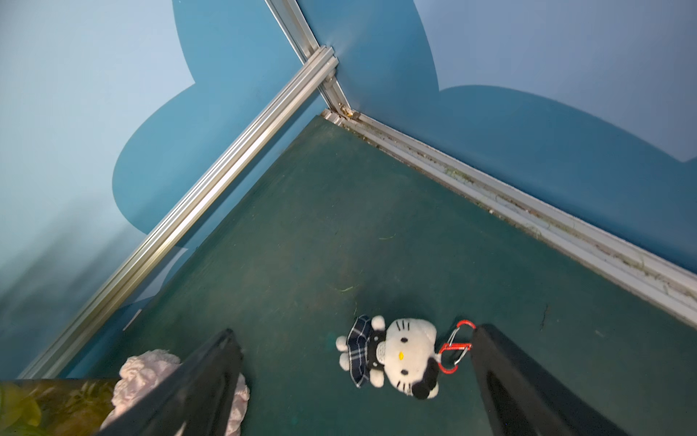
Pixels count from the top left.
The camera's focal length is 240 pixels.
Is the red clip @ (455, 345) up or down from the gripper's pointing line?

down

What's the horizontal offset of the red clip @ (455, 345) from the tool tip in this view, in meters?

0.104m to the right

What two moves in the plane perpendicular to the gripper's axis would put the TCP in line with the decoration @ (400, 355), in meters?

0.044m to the right and 0.140m down

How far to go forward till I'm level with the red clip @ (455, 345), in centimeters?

10.4cm

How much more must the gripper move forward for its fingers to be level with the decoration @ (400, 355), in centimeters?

9.0cm

